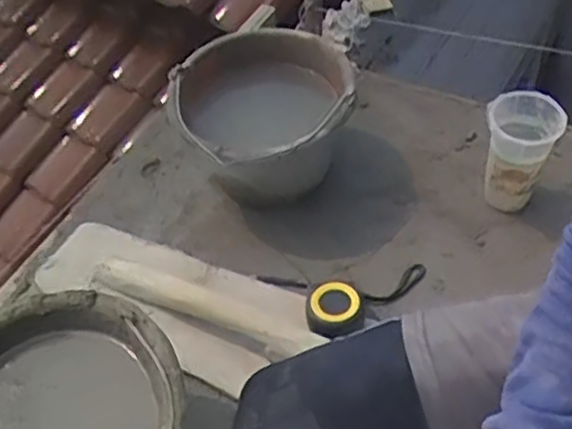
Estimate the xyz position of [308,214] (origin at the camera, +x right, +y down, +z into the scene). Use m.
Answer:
(0.030, -0.001, 0.951)

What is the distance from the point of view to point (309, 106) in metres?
1.081

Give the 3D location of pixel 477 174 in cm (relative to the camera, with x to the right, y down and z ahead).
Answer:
(26.8, -5.6, 99.1)

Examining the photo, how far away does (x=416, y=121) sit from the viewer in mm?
1149

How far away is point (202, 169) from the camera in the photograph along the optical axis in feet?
3.287

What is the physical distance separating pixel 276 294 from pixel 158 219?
0.199 metres

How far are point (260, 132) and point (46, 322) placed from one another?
1.391ft

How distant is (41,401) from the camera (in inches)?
27.30

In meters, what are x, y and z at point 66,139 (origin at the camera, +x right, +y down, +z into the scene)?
(-0.786, -0.269, 2.569)

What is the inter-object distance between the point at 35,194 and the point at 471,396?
2084 mm

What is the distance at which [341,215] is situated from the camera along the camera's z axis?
945mm

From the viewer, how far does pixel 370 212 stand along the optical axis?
949 mm

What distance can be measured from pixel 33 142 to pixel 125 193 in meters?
1.722

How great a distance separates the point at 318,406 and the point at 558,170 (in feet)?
2.149

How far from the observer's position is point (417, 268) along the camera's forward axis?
0.905m

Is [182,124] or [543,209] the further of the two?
[543,209]

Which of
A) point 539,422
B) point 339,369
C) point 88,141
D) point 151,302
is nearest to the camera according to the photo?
point 539,422

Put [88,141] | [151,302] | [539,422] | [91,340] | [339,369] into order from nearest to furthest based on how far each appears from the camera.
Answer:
[539,422], [339,369], [91,340], [151,302], [88,141]

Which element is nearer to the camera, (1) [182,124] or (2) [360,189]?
(1) [182,124]

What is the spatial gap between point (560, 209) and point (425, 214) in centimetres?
20.4

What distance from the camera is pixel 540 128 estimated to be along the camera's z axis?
0.891m

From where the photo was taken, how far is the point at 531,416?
419mm
